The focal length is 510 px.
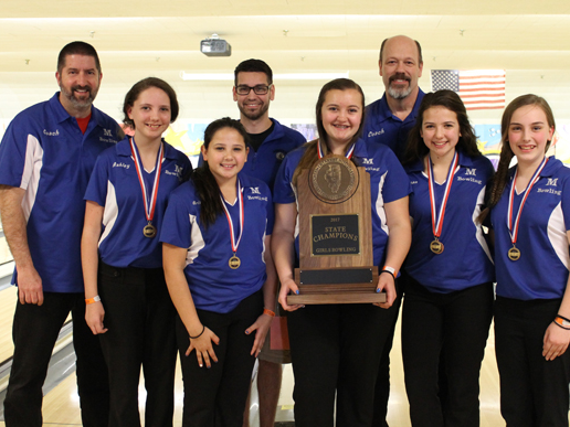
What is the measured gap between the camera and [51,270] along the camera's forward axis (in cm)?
193

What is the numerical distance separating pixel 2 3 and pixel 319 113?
4.22 metres

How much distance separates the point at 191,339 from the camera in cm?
174

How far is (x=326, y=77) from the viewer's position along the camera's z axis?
865 centimetres

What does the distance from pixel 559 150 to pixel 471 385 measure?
382 inches

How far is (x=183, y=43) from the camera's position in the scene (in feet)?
21.4

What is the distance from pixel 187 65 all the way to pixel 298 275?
23.0 feet

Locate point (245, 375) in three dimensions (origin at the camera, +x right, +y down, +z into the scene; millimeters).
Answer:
(-140, 582, 1816)

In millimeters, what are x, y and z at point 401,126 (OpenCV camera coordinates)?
(512, -383, 2217)

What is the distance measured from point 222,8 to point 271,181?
10.5ft

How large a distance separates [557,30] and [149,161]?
5.45 meters

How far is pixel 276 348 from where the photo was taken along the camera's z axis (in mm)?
2114

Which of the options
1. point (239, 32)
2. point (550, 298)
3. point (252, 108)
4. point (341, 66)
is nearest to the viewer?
point (550, 298)

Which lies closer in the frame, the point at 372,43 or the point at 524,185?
the point at 524,185

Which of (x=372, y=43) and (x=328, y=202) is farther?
(x=372, y=43)

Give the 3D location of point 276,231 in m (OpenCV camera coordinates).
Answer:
(-0.03, 0.07, 1.87)

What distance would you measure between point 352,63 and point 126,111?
20.7 ft

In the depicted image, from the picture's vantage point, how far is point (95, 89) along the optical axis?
2.06 m

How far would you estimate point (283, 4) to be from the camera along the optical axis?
4.69 m

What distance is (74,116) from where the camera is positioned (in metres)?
2.02

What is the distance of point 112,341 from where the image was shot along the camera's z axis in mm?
1818

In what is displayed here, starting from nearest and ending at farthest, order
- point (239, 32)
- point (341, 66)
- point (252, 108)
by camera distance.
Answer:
point (252, 108) < point (239, 32) < point (341, 66)
